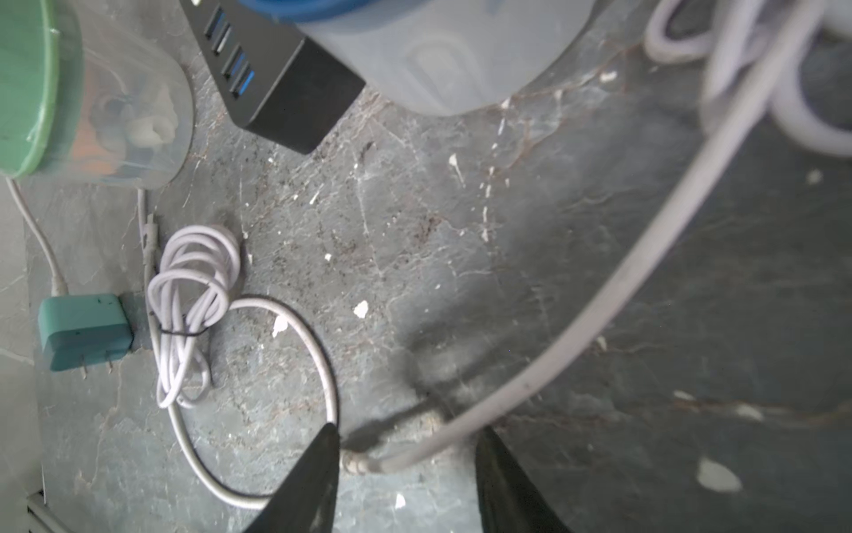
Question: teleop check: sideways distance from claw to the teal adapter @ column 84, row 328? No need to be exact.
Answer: left 23 cm

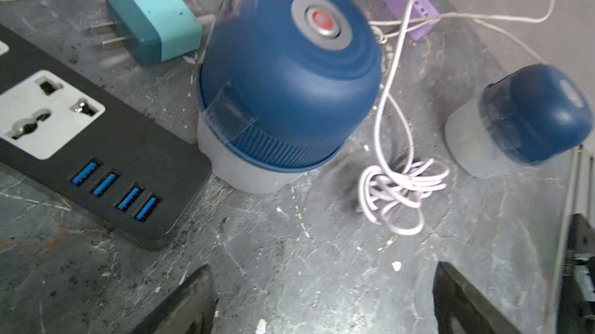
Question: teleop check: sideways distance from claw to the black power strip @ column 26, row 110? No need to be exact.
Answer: left 14 cm

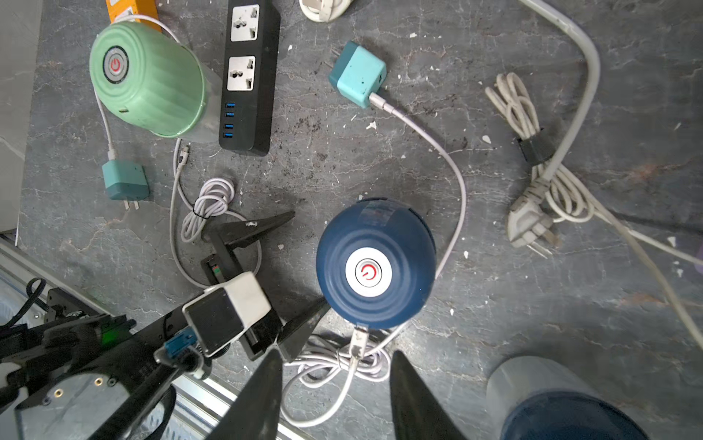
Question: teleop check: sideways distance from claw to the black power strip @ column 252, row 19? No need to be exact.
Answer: left 10 cm

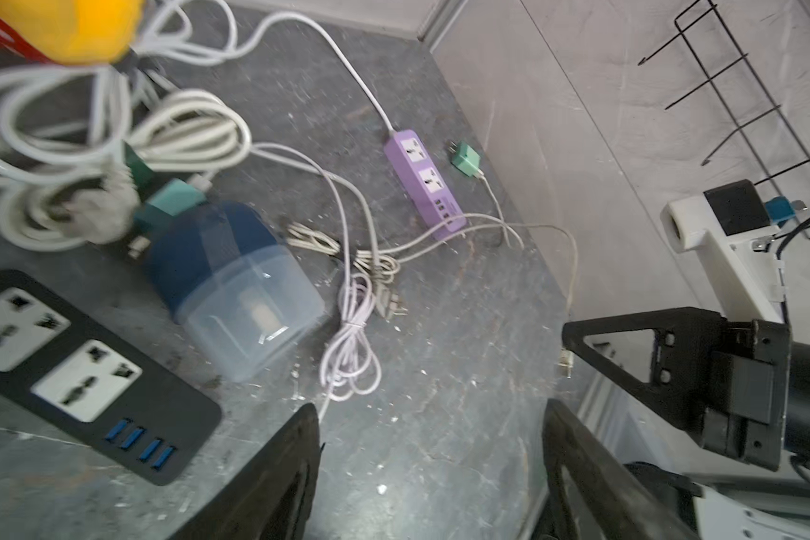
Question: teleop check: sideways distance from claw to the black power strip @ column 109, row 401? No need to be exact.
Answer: left 20 cm

